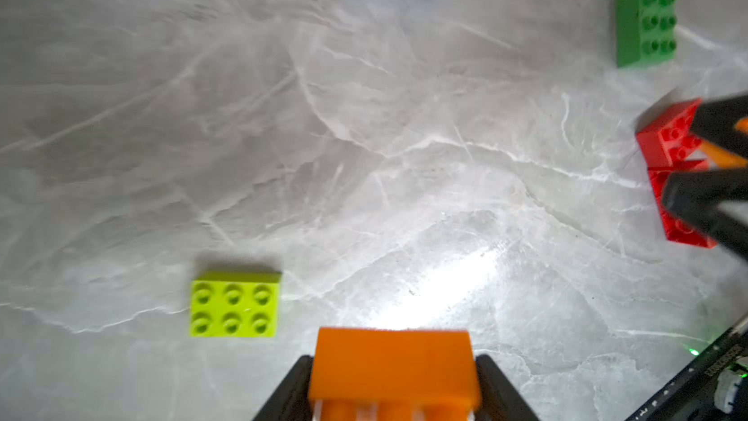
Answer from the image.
### Please say whether the lime brick at [235, 300] lies to the right of the robot's hand. Write 1 for yes and 0 for no.
0

### Would the gripper still be short of the lime brick at [235, 300] after advancing 0.12 meters in the direction it points? Write 1 for yes and 0 for no.
0

